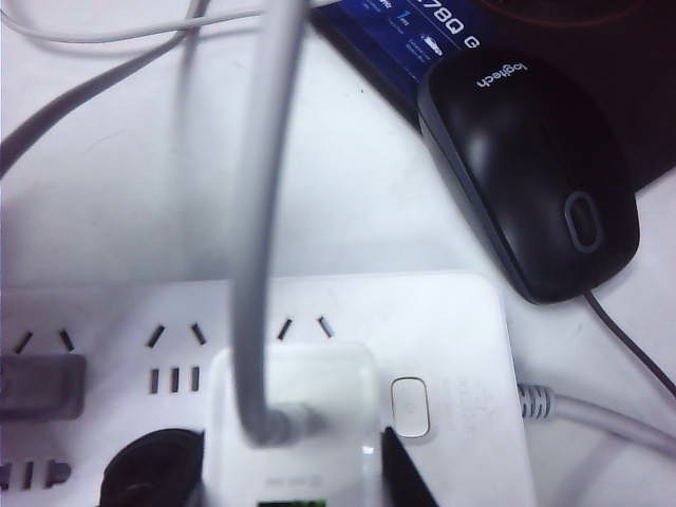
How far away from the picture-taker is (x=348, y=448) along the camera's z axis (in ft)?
0.291

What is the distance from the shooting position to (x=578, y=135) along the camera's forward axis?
0.176 metres

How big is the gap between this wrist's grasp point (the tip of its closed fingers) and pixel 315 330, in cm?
6.8

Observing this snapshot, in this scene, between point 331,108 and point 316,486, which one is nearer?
point 316,486

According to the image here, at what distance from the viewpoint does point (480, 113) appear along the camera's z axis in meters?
0.176

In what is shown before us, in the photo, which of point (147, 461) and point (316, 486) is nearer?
point (316, 486)

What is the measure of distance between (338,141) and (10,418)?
161 millimetres

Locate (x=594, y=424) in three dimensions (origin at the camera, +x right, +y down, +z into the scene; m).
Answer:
(0.095, 0.066, 0.184)

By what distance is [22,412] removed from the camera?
0.143 m

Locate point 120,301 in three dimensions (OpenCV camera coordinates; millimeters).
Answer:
(-75, 17, 163)

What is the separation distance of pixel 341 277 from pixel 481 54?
105 millimetres

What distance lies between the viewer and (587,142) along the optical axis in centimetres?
17.6

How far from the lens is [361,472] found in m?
0.088

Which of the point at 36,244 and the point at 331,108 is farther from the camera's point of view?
the point at 331,108

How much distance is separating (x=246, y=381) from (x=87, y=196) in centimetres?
16.8

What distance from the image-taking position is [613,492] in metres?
0.180

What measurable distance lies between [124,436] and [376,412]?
0.098 meters

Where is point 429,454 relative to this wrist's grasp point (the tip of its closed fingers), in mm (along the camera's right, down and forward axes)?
(36, 26, 55)

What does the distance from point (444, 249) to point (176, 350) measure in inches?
4.50

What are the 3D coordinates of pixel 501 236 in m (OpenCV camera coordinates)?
(0.057, -0.006, 0.176)

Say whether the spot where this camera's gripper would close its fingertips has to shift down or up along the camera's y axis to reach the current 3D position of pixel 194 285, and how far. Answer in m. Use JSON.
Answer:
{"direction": "up", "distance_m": 0.025}

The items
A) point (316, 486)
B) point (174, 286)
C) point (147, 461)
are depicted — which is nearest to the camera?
point (316, 486)

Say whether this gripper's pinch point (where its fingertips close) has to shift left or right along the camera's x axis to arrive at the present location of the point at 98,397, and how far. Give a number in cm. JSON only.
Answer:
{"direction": "left", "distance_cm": 6.9}

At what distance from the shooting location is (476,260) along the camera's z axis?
20.6cm

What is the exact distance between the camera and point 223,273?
0.198 meters

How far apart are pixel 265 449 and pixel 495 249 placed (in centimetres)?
12.7

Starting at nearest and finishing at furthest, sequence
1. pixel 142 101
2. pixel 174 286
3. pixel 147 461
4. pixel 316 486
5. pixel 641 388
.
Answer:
pixel 316 486, pixel 147 461, pixel 174 286, pixel 641 388, pixel 142 101
